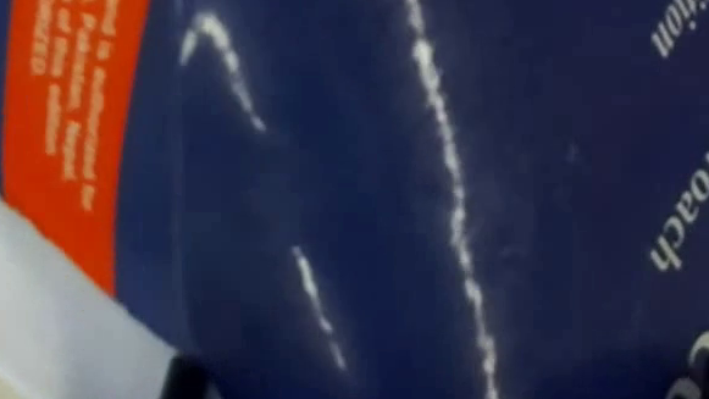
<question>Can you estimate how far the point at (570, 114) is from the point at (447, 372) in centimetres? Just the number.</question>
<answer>4.7</answer>
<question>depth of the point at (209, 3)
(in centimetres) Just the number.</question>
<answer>13.8</answer>
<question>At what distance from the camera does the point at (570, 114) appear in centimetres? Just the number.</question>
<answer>15.2</answer>
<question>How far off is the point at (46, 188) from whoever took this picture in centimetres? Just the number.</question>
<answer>15.1</answer>
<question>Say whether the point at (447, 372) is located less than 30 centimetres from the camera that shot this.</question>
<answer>yes</answer>
